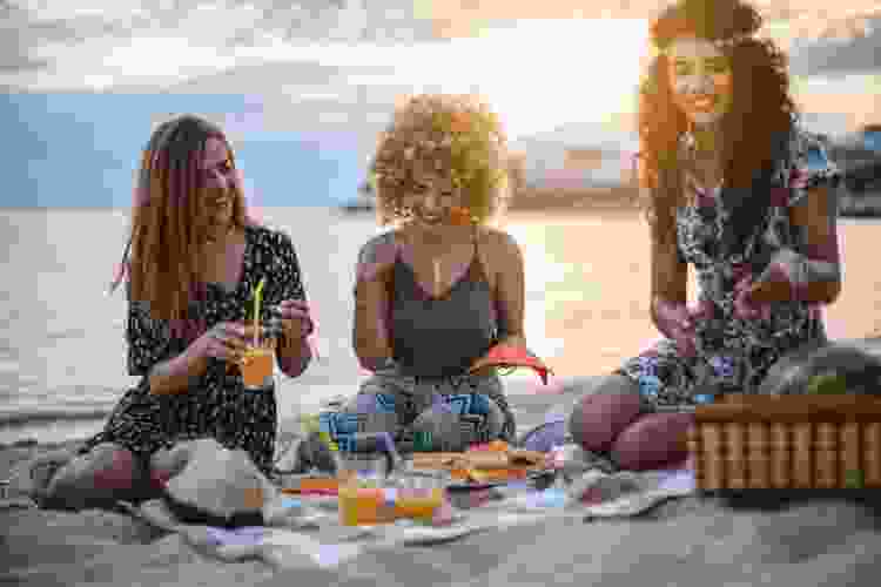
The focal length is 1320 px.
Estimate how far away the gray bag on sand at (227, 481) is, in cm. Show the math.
Edge pixels: (163, 491), (277, 491)
True span ≈ 27.9 cm
Span in pixels = 277 - 163 = 114 px
Depth = focal length · true span / span in pixels = 1320 · 27.9 / 114 = 323.1 cm
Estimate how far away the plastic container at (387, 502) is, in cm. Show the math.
Edge pixels: (338, 506), (449, 506)
True span ≈ 26.9 cm
Span in pixels = 449 - 338 = 111 px
Depth = focal length · true span / span in pixels = 1320 · 26.9 / 111 = 319.9 cm
